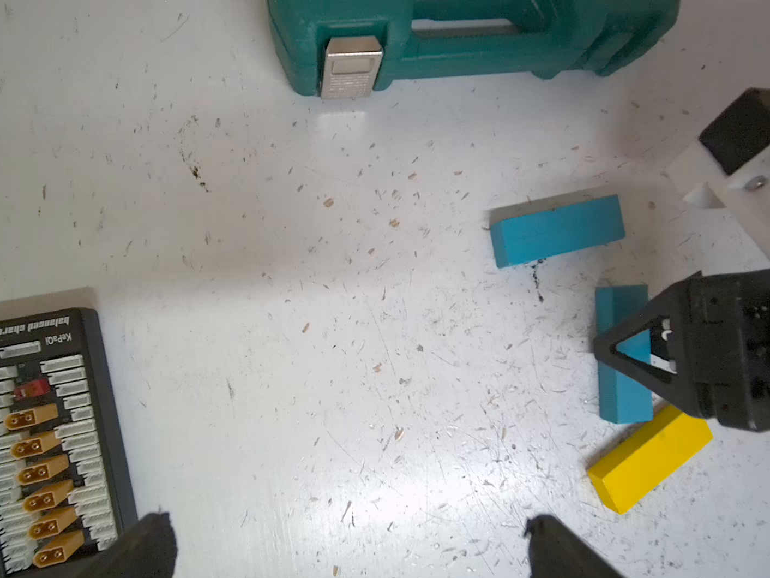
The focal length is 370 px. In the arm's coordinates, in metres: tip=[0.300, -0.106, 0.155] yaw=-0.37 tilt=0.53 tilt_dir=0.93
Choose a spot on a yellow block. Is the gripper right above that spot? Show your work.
Yellow block: pixel (673, 438)
Where the gripper would land: (316, 416)
Gap right in the image ≈ 0.257 m
Gap up in the image ≈ -0.021 m
Image right, in the arm's axes = (cos(yaw), sin(yaw)) = (cos(-0.37), sin(-0.37)) = (0.932, -0.362)
Image up, in the arm's axes = (-sin(yaw), cos(yaw)) = (0.362, 0.932)
Move = gap right × image right + gap up × image up = 0.257 × (0.932, -0.362) + (-0.021) × (0.362, 0.932) = (0.232, -0.113) m
New position = tip + move = (0.300, -0.106) + (0.232, -0.113) = (0.532, -0.219) m
Length of the move = √(0.232² + (-0.113)²) = 0.258 m
Lined up (within 0.02 m)? 0.258 ≥ 0.02, so no
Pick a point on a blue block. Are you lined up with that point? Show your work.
Blue block: pixel (578, 226)
Where the gripper would land: (316, 416)
Gap right in the image ≈ 0.177 m
Gap up in the image ≈ 0.118 m
Image right, in the arm's axes = (cos(yaw), sin(yaw)) = (cos(-0.37), sin(-0.37)) = (0.932, -0.362)
Image up, in the arm's axes = (-sin(yaw), cos(yaw)) = (0.362, 0.932)
Move = gap right × image right + gap up × image up = 0.177 × (0.932, -0.362) + 0.118 × (0.362, 0.932) = (0.208, 0.046) m
New position = tip + move = (0.300, -0.106) + (0.208, 0.046) = (0.508, -0.060) m
Length of the move = √(0.208² + 0.046²) = 0.213 m
Lined up (within 0.02 m)? 0.213 ≥ 0.02, so no
